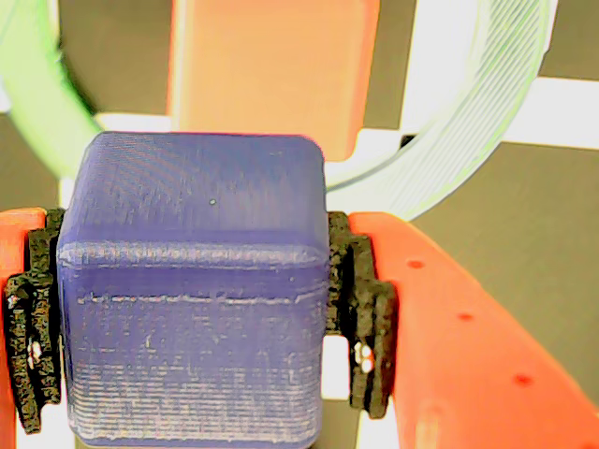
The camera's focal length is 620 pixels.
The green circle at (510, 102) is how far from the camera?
8.7 inches.
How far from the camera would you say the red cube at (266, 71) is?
8.3 inches.
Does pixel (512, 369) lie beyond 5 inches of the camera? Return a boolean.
False
